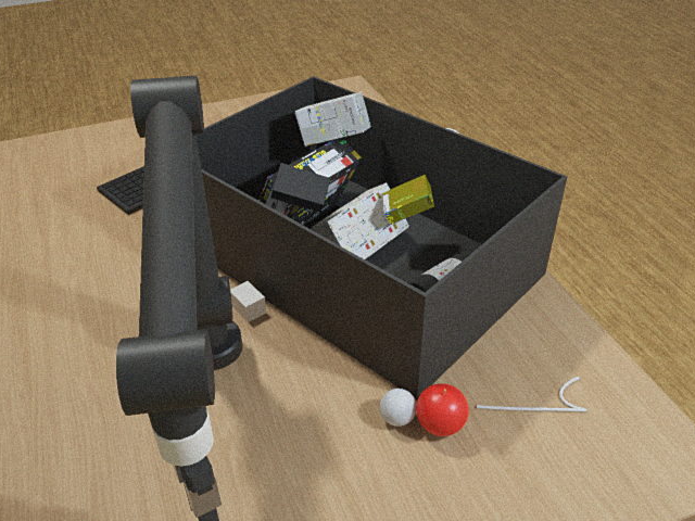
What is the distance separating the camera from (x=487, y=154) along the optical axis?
1267 mm

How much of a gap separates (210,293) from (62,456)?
317 millimetres

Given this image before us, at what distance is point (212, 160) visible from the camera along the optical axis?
136.5 centimetres

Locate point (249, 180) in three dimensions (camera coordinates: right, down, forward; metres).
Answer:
(-0.207, -0.169, 1.470)

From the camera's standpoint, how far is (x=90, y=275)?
1.333 meters

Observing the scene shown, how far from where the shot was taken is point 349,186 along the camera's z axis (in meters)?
1.553

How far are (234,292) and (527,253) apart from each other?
51.5cm

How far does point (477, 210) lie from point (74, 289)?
779mm

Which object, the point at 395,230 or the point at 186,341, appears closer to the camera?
the point at 186,341

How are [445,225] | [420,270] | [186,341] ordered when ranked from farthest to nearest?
1. [445,225]
2. [420,270]
3. [186,341]

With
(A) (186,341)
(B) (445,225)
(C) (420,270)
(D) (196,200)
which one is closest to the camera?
(A) (186,341)

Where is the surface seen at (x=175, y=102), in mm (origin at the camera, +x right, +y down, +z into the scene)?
(-217, -199, 879)

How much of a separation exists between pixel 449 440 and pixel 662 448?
0.312 metres

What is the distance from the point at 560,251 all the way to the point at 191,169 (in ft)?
7.128

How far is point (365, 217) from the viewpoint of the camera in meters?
1.313

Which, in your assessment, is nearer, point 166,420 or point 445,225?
point 166,420

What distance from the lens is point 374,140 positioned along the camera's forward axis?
1452 millimetres

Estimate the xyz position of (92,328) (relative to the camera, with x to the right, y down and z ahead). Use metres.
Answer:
(-0.447, 0.119, 1.223)

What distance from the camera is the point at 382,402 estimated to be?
3.404 feet

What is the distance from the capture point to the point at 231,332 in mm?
1162

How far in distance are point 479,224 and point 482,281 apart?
298mm

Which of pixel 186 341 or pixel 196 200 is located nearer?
pixel 186 341

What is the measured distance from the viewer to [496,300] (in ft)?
3.859
